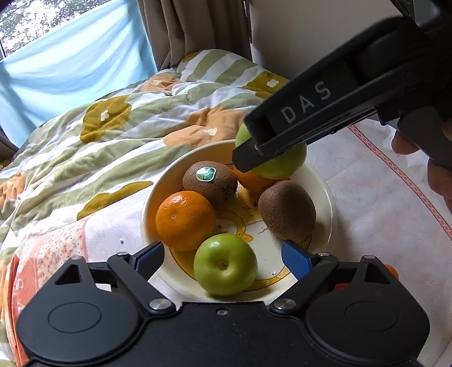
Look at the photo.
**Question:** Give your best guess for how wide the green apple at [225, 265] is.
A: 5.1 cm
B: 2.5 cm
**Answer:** A

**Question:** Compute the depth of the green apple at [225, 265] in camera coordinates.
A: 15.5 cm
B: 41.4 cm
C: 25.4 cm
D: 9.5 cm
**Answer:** A

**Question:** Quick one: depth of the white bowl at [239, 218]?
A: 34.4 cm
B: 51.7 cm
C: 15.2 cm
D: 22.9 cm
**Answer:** D

